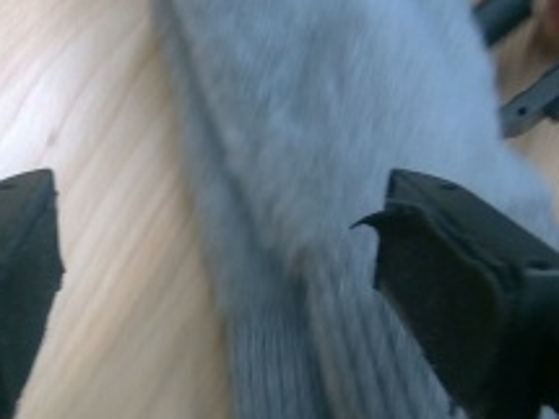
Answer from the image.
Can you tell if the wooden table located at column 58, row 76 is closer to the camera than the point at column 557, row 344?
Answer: No.
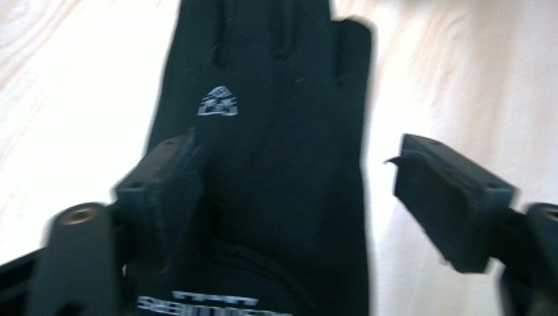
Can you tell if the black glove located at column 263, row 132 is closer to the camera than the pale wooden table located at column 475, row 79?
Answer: Yes.
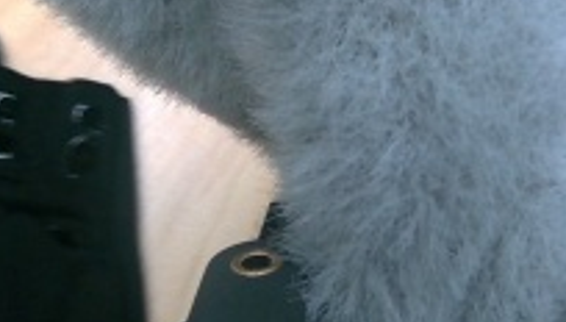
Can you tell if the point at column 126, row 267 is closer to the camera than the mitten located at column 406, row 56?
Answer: No.
